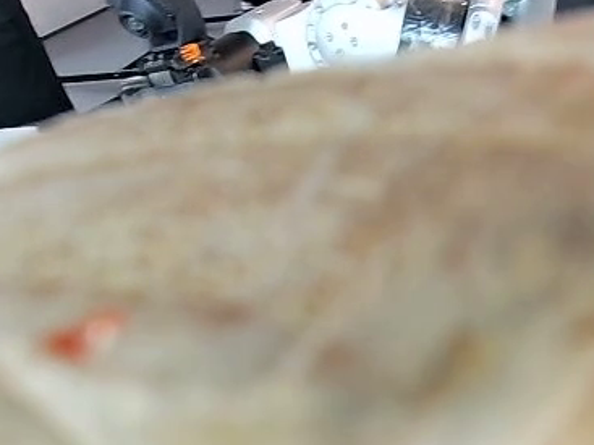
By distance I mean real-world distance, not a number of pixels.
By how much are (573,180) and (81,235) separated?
0.221 feet

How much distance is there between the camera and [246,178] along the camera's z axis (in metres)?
0.077

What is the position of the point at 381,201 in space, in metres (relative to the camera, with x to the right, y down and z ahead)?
(0.012, -0.003, 0.070)

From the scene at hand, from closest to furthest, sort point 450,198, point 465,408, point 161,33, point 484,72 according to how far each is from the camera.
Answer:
point 465,408, point 450,198, point 484,72, point 161,33

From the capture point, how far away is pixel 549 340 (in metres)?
0.049

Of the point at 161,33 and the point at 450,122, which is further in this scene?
the point at 161,33

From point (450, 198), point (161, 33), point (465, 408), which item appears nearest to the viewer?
point (465, 408)

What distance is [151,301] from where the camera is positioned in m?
0.059

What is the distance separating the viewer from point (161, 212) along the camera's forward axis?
0.073 m

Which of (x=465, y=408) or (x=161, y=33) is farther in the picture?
(x=161, y=33)

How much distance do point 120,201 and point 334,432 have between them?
0.048m

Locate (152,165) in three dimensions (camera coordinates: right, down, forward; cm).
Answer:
(-2.3, -0.9, 8.1)

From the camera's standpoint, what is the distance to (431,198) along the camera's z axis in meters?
0.068

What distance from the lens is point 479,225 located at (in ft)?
0.206

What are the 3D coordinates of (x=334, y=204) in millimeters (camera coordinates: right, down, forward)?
(5, -2, 70)

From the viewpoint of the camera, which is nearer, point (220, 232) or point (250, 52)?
point (220, 232)

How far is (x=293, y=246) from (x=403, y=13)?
1.038 ft

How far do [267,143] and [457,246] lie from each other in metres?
0.037

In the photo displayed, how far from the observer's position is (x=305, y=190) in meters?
0.074

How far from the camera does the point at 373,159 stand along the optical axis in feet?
0.254

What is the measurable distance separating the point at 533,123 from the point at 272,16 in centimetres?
30.7

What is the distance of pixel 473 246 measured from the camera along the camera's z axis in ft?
0.197
